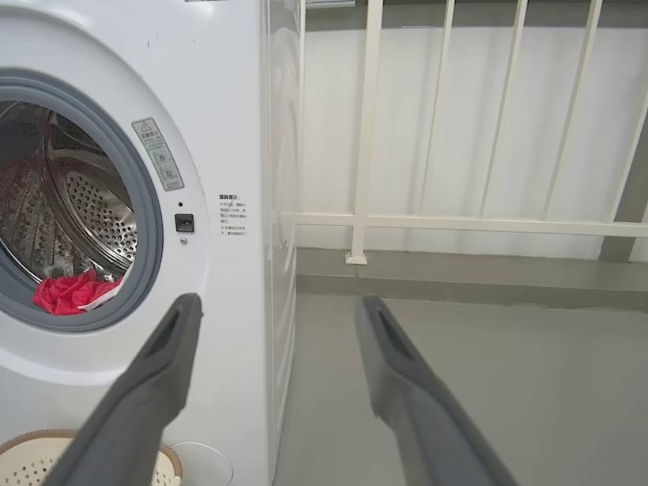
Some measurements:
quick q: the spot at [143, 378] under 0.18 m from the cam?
Yes

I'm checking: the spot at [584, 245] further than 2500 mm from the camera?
No

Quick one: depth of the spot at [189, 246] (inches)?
About 18.0 in

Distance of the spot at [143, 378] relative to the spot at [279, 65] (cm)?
About 47.8 cm

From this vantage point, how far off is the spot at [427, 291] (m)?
About 1.343 m

